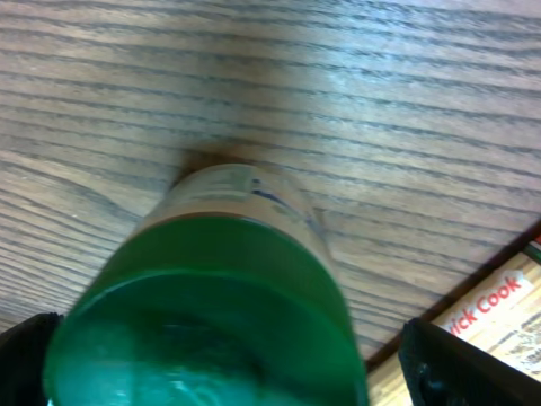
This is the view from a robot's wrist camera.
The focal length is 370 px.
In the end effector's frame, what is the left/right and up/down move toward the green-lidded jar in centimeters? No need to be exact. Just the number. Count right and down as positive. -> 0, -2
